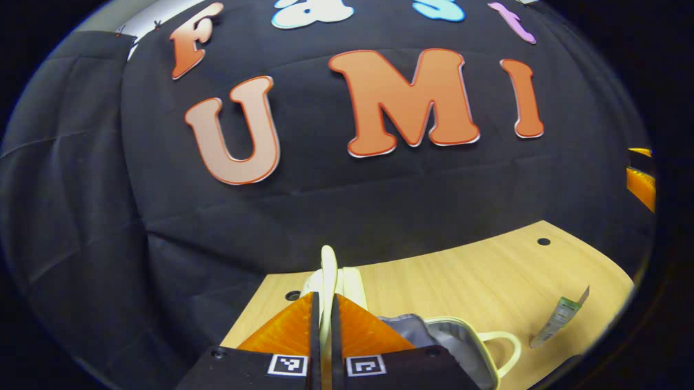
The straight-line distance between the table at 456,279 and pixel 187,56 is 123.4 centimetres.
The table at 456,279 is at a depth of 53.1 centimetres.
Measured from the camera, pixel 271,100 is 54.5 centimetres away.
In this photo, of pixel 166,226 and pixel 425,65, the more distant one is pixel 166,226.
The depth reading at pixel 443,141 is 58.2 centimetres.
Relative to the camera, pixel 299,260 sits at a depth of 72.2 centimetres.
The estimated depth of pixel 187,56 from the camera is 49.1 centimetres.
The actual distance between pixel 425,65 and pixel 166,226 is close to 107.0 centimetres.
